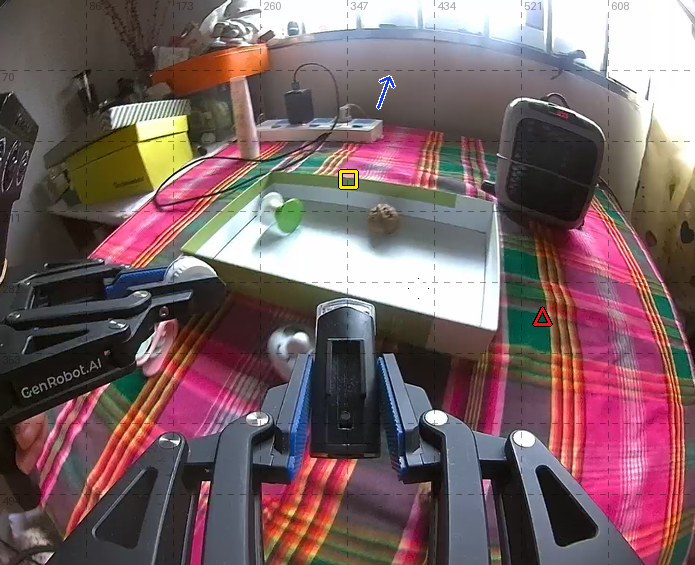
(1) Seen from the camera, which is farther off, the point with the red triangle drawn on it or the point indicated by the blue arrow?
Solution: the point indicated by the blue arrow
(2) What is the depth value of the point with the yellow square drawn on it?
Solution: 11.1 in
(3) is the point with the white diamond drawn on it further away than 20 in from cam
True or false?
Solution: false
